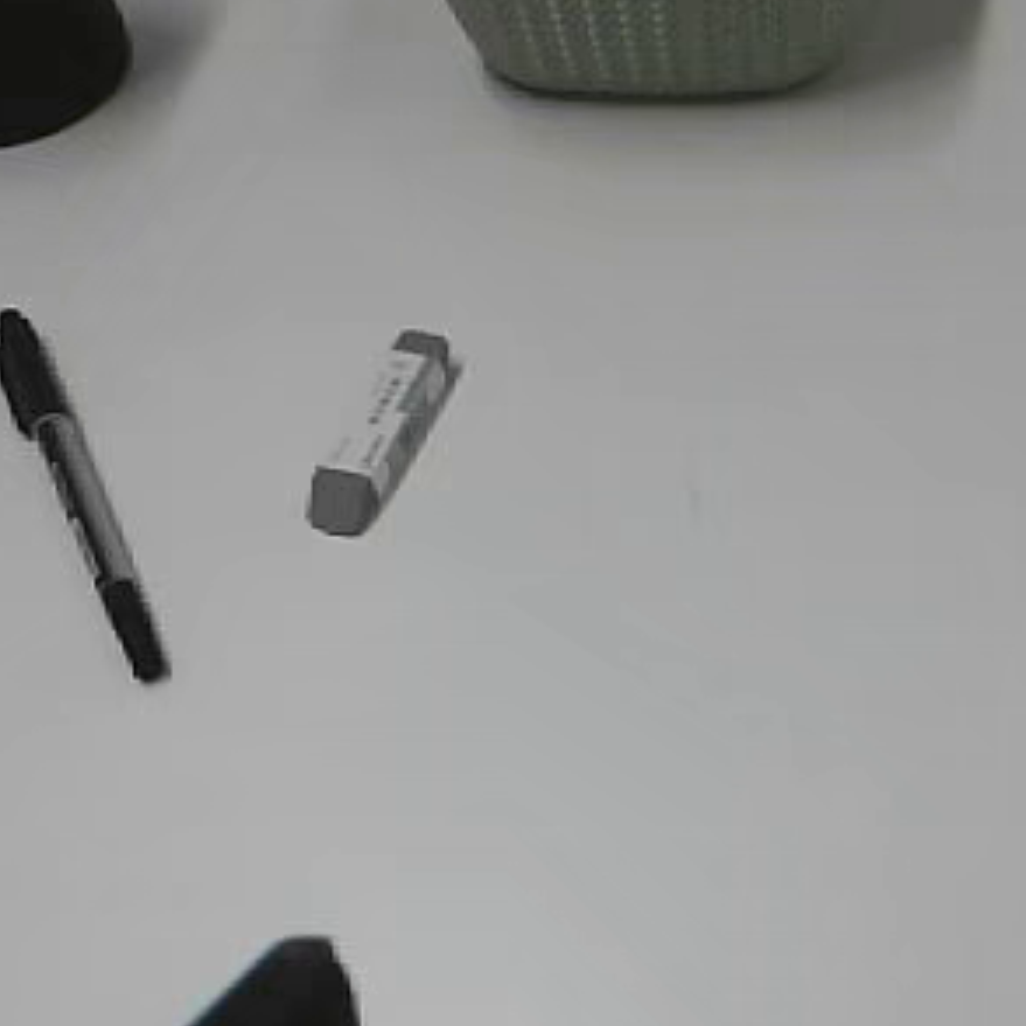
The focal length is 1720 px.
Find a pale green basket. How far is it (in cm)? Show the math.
Pixel: (642, 15)
Edge pixels: (456, 14), (866, 14)
Apparent size = 866 - 456 = 410 px
True size: about 12.2 cm
Distance from the camera = focal length * true size / apparent size = 1720 * 12.2 / 410 = 51.2 cm
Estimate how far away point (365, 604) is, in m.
0.42
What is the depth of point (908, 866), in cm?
37.3
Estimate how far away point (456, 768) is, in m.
0.40
